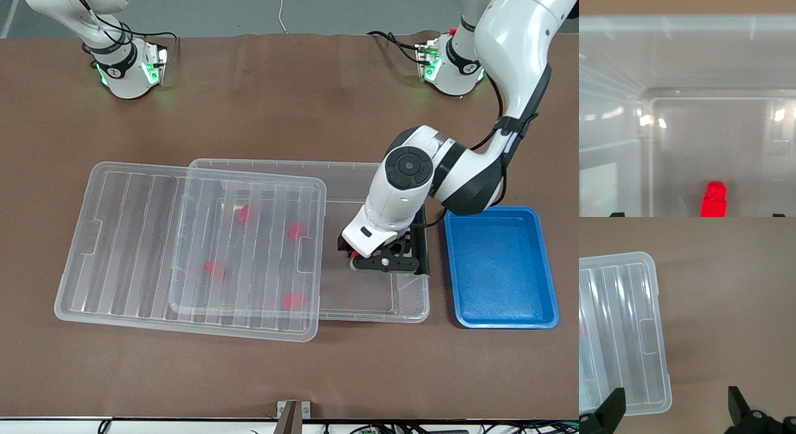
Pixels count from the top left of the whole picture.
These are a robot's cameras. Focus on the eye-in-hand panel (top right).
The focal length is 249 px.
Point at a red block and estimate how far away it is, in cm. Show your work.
Pixel: (713, 206)
Edge pixels: (701, 203), (726, 207)
Apparent size = √((726 − 701)² + (207 − 203)²) = 25 px
Physical size ≈ 3.2 cm
Depth = focal length × physical size ÷ apparent size = 249 × 3.2 ÷ 25 = 31.9 cm
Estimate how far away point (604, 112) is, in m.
0.256
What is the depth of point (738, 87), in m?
0.337
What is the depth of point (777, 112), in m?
0.339
